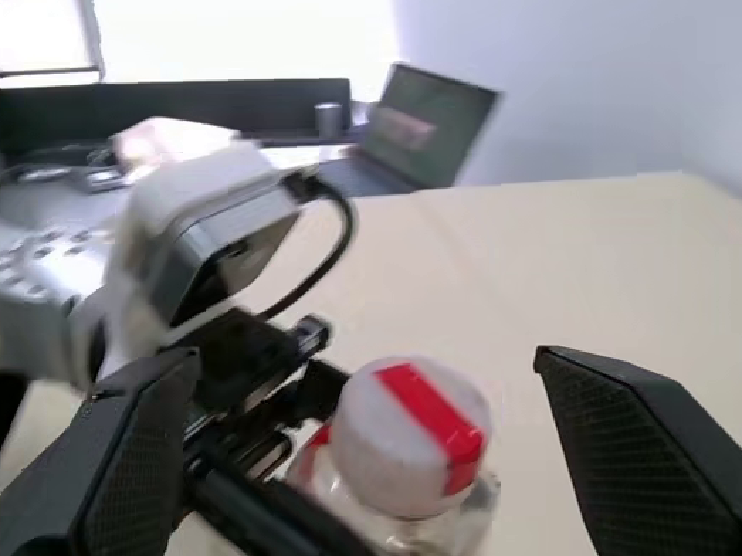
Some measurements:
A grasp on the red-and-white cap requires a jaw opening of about 3.5 cm.
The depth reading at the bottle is 12.4 cm.
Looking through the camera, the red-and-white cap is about 12.8 cm away.
